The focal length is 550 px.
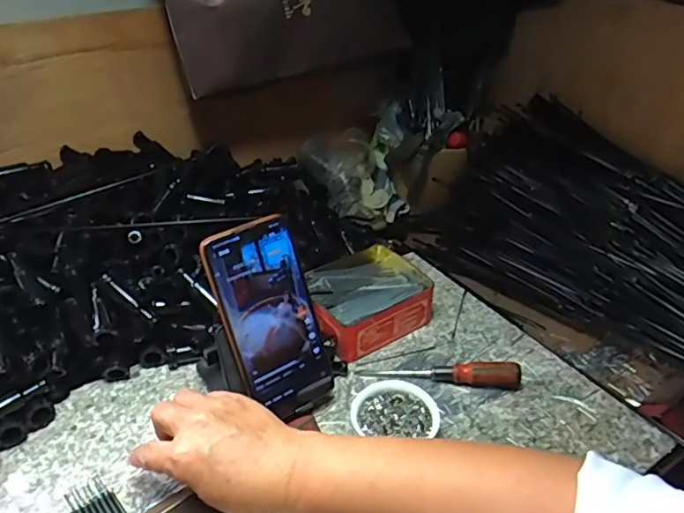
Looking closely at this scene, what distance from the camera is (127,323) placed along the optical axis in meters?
0.530

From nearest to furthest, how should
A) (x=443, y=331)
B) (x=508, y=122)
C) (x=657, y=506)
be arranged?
1. (x=657, y=506)
2. (x=443, y=331)
3. (x=508, y=122)

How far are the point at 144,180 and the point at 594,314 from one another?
1.764 feet

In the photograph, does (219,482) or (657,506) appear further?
(219,482)

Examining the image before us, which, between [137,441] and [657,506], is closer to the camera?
[657,506]

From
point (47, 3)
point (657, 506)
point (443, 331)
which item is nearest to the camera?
point (657, 506)

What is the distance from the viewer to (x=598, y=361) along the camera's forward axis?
23.07 inches

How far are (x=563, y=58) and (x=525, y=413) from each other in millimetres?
581

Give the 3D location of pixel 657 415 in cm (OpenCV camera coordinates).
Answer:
(28.7, 14.5, 49.9)

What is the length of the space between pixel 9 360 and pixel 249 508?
0.268 metres

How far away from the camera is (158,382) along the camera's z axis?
52.9 centimetres

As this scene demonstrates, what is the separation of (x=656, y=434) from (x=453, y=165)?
16.47 inches

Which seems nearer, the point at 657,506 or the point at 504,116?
the point at 657,506

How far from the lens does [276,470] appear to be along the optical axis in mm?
362

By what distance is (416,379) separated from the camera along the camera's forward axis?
53.3 centimetres

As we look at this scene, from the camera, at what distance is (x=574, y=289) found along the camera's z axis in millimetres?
632

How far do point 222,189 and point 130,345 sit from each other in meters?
0.277

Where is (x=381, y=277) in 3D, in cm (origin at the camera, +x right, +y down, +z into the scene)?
(4.5, 2.4, 63.3)

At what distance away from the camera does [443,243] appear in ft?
2.526

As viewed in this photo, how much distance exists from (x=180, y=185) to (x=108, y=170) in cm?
8.0

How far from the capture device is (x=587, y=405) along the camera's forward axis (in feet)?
1.660

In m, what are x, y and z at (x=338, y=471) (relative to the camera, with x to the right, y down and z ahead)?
(-0.003, 0.139, 0.355)

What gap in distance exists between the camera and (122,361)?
20.72 inches
